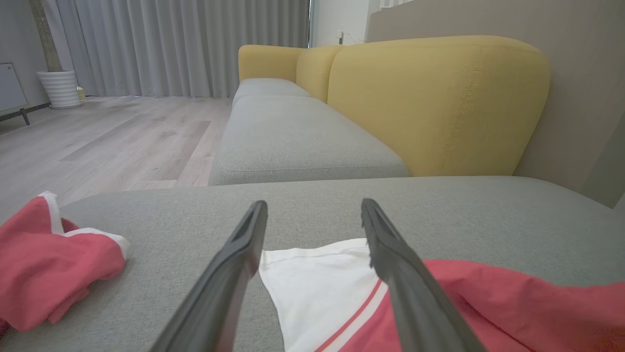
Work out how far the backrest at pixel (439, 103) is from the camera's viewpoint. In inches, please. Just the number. 24.8
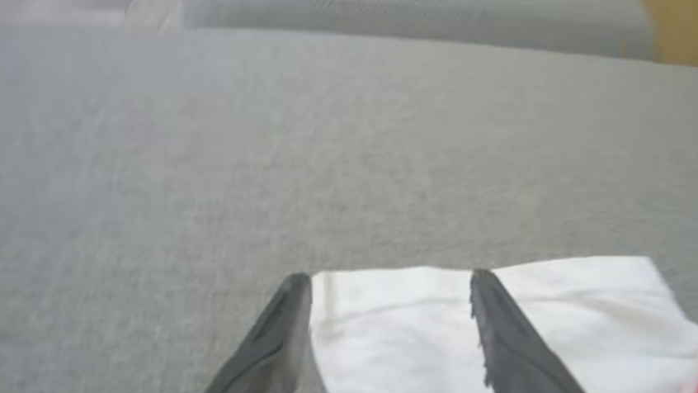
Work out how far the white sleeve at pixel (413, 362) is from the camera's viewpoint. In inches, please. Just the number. 4.9
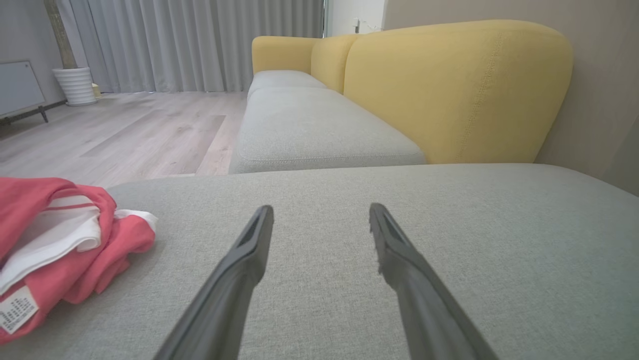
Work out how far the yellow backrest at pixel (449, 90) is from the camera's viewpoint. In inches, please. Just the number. 26.1
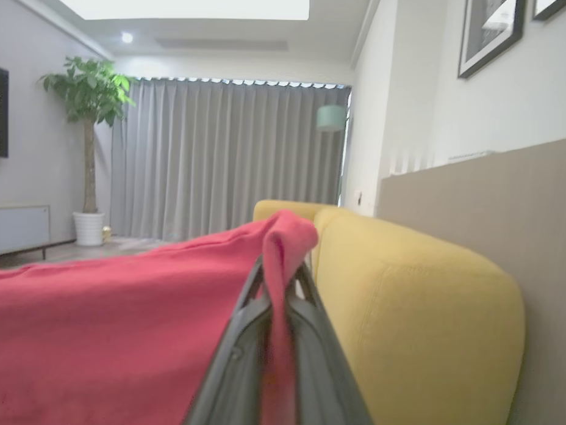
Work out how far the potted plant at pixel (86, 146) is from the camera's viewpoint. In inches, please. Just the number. 129.3
